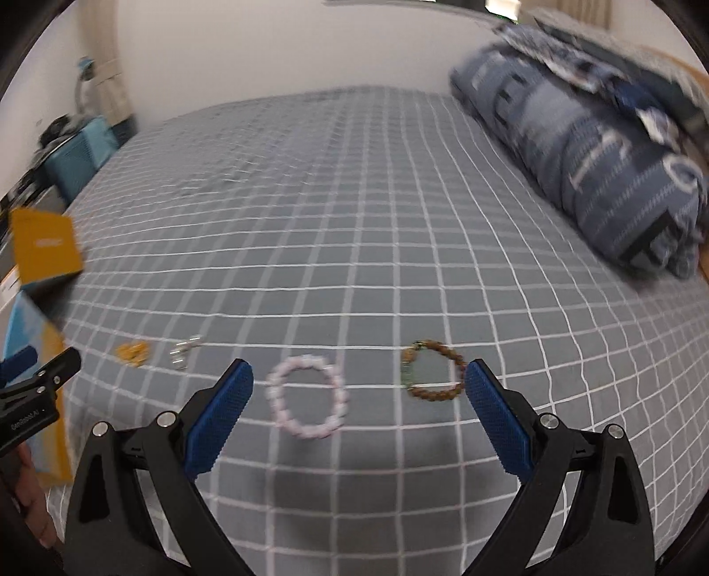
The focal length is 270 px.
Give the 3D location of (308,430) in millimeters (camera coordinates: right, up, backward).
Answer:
(-42, -111, -190)

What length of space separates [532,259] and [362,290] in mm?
243

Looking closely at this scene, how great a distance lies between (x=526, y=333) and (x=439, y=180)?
0.347 meters

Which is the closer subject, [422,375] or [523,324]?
[422,375]

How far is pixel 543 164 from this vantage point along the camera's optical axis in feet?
1.361

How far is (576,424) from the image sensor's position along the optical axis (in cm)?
17.5

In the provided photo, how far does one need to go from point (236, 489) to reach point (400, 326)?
21.2 centimetres

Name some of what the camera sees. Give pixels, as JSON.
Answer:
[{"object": "brown bracelet", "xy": [432, 370]}, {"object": "pink bracelet", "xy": [306, 402]}, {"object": "folded blue quilt", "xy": [589, 146]}]

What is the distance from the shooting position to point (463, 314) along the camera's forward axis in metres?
0.266

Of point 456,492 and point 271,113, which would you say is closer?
point 456,492

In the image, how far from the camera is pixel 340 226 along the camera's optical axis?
37.7 cm

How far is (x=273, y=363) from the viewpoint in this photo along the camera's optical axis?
23.3 cm

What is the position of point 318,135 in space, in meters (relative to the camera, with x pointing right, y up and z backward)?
(-0.112, 0.400, -0.626)

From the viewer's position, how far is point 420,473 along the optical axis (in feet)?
0.565

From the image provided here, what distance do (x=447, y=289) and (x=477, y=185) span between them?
29.9cm

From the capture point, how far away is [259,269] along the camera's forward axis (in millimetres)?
317

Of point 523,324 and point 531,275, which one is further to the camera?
point 531,275

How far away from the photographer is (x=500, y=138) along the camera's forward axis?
0.603 m
